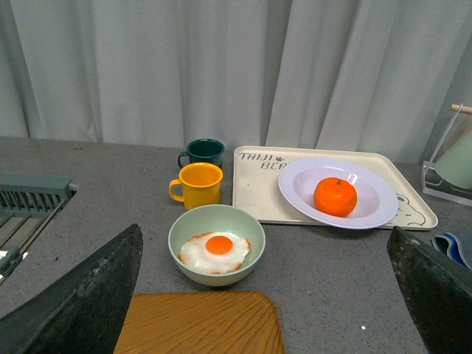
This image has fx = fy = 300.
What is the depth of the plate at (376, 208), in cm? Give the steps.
Real span ≈ 22.6 cm
Edge pixels: (279, 173), (396, 212)
Span in the image = √((396 − 279)² + (212 − 173)²) = 123 px
Depth = focal length × real span / span in the image = 300 × 22.6 / 123 = 55.1 cm
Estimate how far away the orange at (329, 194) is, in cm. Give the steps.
Real span ≈ 7.3 cm
Edge pixels: (315, 190), (356, 203)
Span in the image = √((356 − 315)² + (203 − 190)²) = 43 px
Depth = focal length × real span / span in the image = 300 × 7.3 / 43 = 50.9 cm
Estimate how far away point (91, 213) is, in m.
0.523
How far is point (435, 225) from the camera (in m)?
0.531
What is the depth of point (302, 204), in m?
0.528
